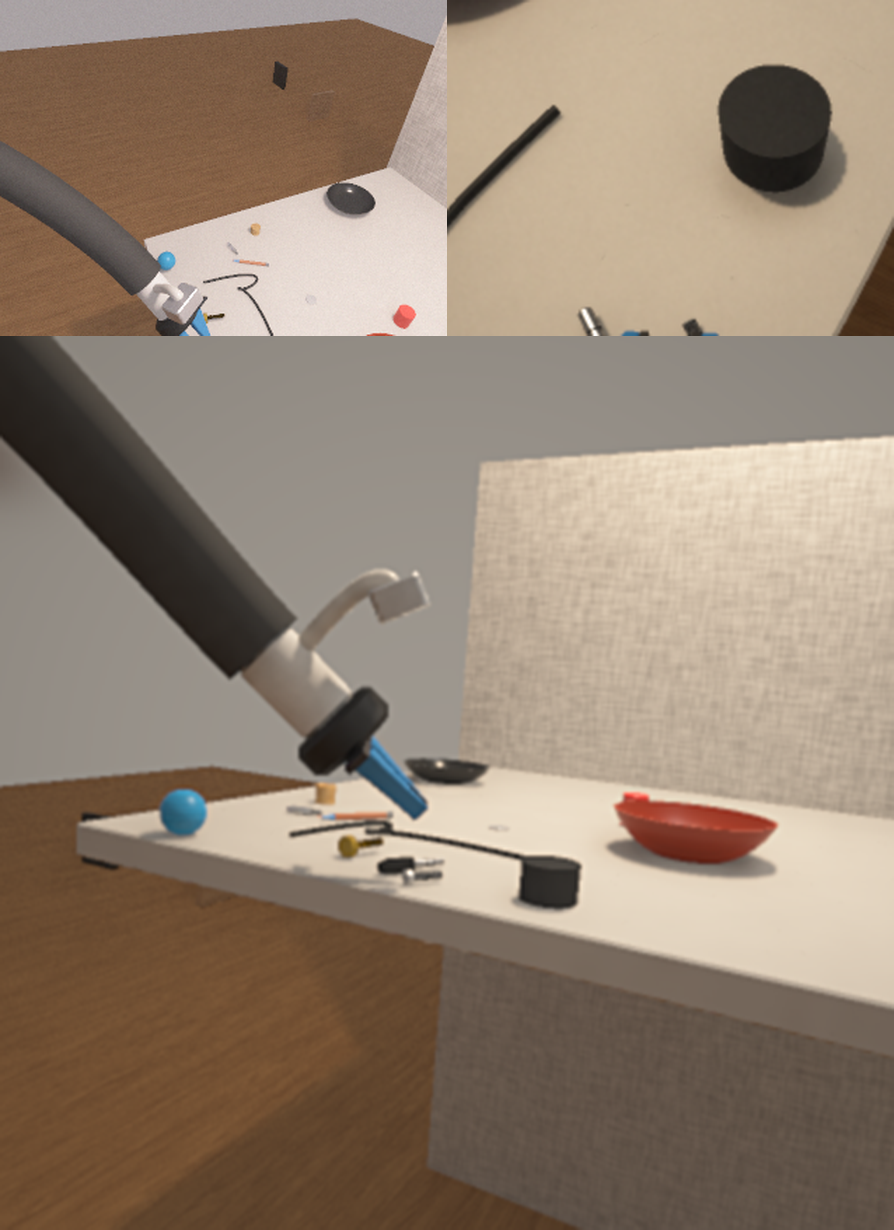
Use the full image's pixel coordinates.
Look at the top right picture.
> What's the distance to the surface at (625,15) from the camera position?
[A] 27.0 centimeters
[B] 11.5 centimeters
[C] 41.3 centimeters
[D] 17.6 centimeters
[A] 27.0 centimeters
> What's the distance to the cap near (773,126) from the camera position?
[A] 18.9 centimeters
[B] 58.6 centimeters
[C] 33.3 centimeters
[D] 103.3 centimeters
[A] 18.9 centimeters
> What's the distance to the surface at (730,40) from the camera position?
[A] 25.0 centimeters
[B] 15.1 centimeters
[A] 25.0 centimeters
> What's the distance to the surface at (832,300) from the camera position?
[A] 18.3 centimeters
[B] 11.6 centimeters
[A] 18.3 centimeters
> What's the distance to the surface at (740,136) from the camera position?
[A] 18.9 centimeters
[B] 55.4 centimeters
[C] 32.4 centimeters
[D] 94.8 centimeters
[A] 18.9 centimeters
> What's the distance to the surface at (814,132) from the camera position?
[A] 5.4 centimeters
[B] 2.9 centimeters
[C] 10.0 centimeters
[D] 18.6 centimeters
[D] 18.6 centimeters
